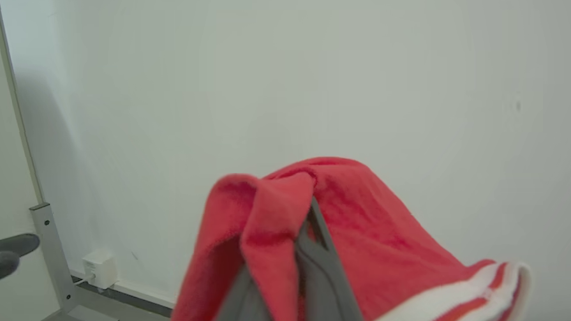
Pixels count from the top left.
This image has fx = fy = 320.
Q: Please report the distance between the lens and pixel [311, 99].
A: The estimated depth of pixel [311, 99] from the camera is 21.2 inches.
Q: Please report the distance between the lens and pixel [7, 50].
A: The estimated depth of pixel [7, 50] from the camera is 26.2 inches.
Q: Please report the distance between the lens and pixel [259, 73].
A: The estimated depth of pixel [259, 73] from the camera is 22.2 inches.
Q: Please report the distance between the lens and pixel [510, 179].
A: The estimated depth of pixel [510, 179] from the camera is 17.5 inches.
